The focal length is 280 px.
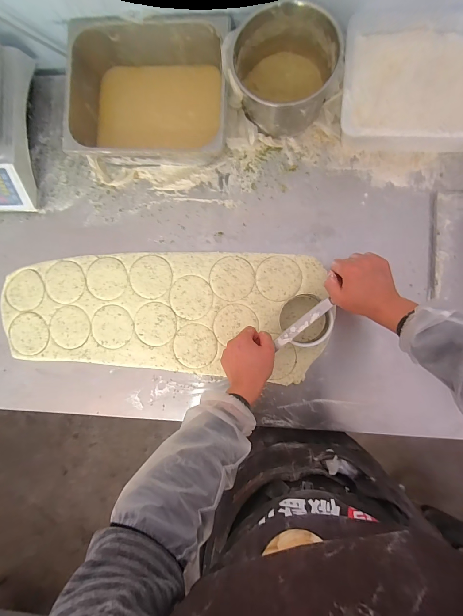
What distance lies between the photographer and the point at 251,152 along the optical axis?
632 millimetres

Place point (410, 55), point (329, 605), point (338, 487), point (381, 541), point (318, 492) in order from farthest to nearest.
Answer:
point (410, 55) → point (338, 487) → point (318, 492) → point (381, 541) → point (329, 605)

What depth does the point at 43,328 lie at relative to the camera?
66.2cm

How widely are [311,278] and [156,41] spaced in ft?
1.934

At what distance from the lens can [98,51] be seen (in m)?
0.594

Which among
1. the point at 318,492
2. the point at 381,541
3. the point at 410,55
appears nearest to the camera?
the point at 381,541

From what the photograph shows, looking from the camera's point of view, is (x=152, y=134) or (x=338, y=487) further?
(x=152, y=134)

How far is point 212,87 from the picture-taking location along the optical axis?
0.642 metres

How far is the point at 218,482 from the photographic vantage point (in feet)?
1.182

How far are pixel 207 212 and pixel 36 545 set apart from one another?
2269 millimetres

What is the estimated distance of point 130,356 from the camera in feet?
2.101

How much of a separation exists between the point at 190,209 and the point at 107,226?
0.654ft

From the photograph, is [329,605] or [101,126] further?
[101,126]

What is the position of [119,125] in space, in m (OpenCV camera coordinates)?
(-0.249, -0.407, 0.630)

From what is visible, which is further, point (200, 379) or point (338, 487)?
point (200, 379)

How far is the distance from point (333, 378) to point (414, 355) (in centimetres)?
33.8

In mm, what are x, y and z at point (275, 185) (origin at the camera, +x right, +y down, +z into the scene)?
(97, -270, 624)

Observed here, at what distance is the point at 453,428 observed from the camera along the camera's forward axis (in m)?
0.588

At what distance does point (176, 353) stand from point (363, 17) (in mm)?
755

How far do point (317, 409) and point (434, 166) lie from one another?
0.575 meters

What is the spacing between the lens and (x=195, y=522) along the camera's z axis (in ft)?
1.047

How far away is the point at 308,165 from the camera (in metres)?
0.618

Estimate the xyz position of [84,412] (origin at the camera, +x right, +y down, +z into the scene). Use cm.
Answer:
(-34.7, 24.6, 66.7)
